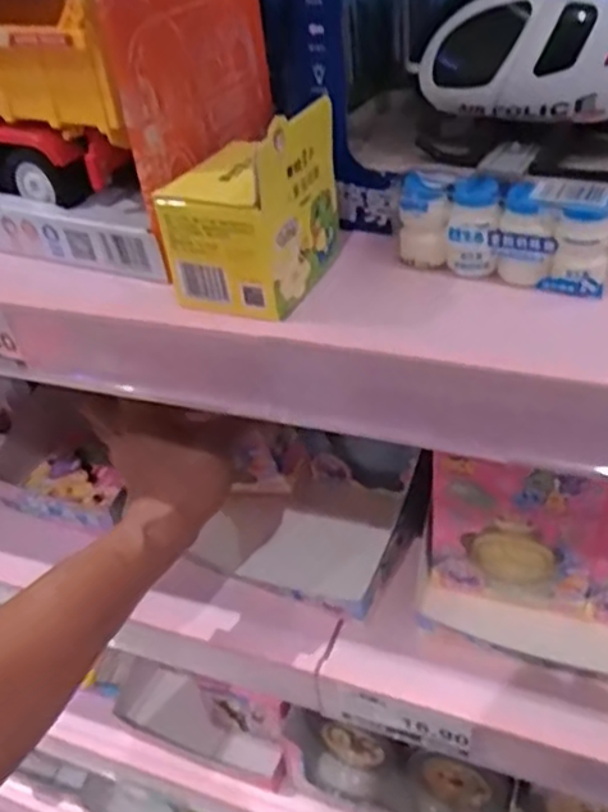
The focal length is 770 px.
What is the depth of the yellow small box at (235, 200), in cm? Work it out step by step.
Opposite edges: (276, 116), (276, 321)
Actual span ≈ 10.3 cm
Span in pixels = 321 - 116 = 205 px
Depth = focal length × actual span / span in pixels = 770 × 10.3 / 205 = 38.7 cm
